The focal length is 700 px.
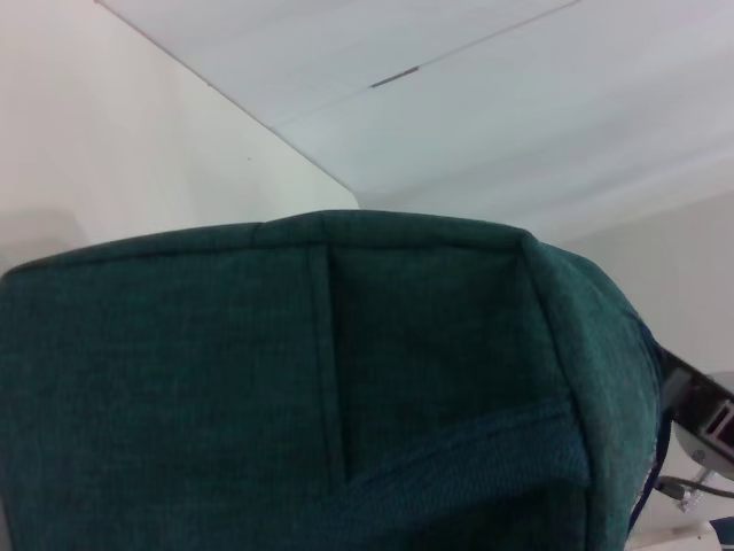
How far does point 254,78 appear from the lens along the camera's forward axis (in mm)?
561

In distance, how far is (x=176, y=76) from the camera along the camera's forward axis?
1.648 feet

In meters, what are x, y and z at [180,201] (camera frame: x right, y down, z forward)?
(-0.114, -0.050, 0.447)

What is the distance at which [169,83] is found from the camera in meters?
0.49

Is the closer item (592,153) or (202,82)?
(202,82)

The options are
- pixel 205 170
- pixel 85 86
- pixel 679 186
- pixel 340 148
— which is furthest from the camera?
pixel 679 186

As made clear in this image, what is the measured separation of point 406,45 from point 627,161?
1.850ft

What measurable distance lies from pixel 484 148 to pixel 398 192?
0.14 m

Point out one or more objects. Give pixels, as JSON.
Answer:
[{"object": "blue bag", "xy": [344, 402]}]

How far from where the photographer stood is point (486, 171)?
0.90m

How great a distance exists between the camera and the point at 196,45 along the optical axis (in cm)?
50.2

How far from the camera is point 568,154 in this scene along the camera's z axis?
0.91 meters

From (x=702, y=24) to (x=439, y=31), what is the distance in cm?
26.3

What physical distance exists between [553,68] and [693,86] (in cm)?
22.7

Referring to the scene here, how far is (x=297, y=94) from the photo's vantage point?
1.970ft

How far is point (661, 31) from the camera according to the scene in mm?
631

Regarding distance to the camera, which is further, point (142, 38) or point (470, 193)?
point (470, 193)

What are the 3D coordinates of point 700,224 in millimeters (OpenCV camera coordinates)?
(705, -113, 1457)
